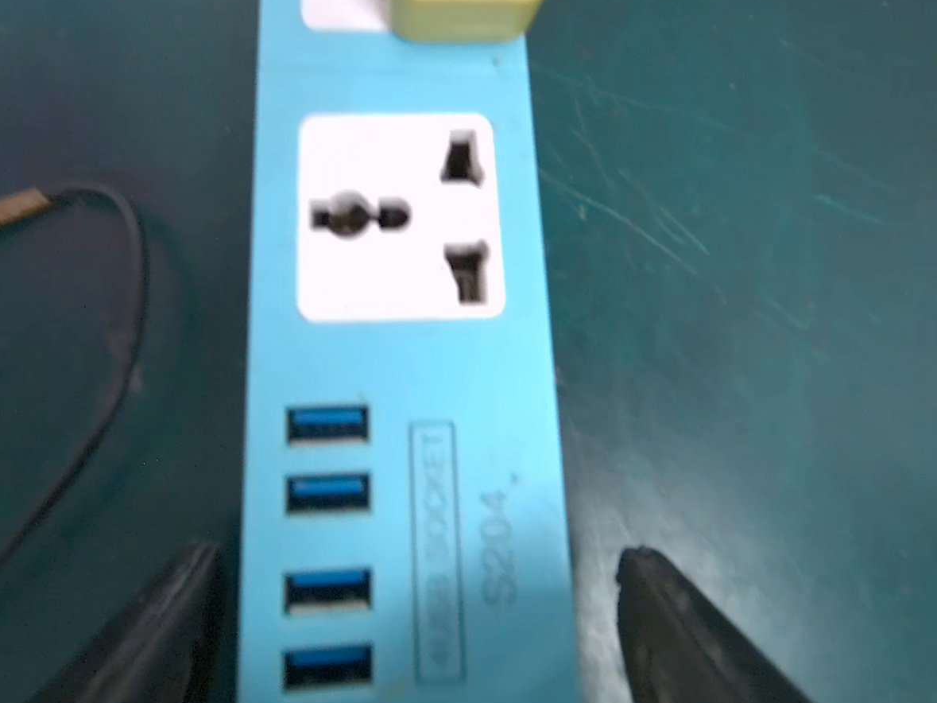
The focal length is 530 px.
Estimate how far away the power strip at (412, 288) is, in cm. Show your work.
True span ≈ 4.6 cm
Edges: (250, 288), (546, 288)
Span in pixels = 546 - 250 = 296 px
Distance = focal length · true span / span in pixels = 530 · 4.6 / 296 = 8.2 cm
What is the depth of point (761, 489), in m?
0.112
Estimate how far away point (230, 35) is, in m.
0.124
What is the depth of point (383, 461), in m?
0.079
